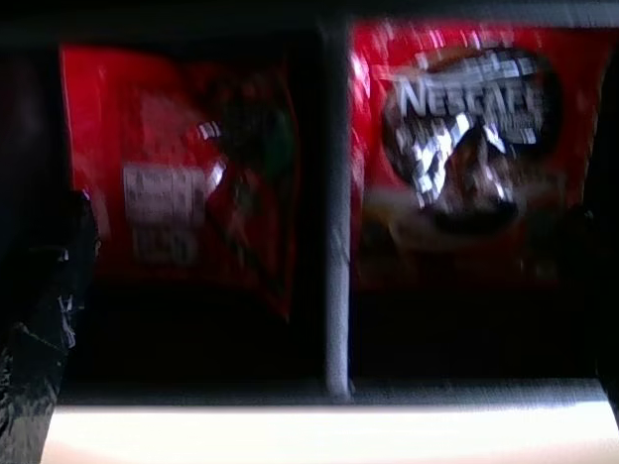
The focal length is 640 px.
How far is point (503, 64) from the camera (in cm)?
15.9
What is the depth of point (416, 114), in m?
0.163
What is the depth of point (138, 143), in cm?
17.0
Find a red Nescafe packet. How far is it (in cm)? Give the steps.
Position in the image: (181, 125)
Edge pixels: (74, 173), (297, 189)
Size in the image = sqrt((297 - 74)^2 + (189 - 173)^2) = 224 px
Real size ≈ 6.1 cm
Distance = focal length * real size / size in the image = 640 * 6.1 / 224 = 17.4 cm
